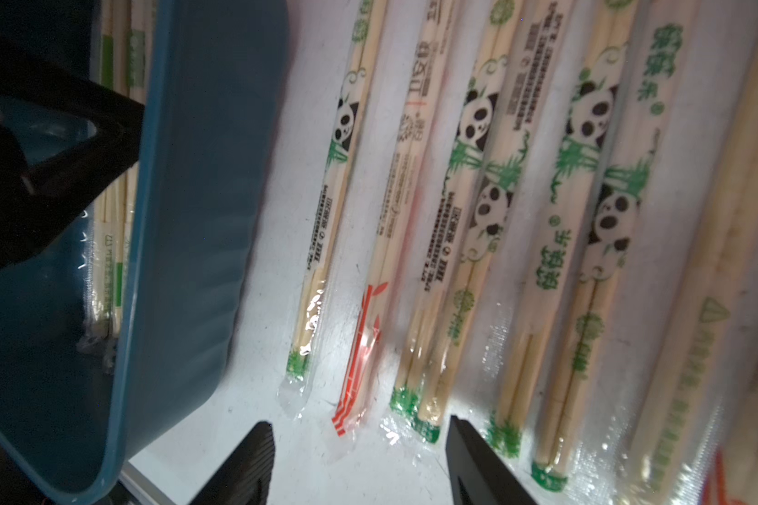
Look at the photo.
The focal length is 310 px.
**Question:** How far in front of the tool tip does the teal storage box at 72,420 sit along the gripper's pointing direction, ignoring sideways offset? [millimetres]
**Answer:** 46 mm

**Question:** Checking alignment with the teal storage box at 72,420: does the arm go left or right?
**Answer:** left

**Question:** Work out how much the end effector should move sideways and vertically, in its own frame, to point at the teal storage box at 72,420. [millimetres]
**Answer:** left by 155 mm; down by 53 mm

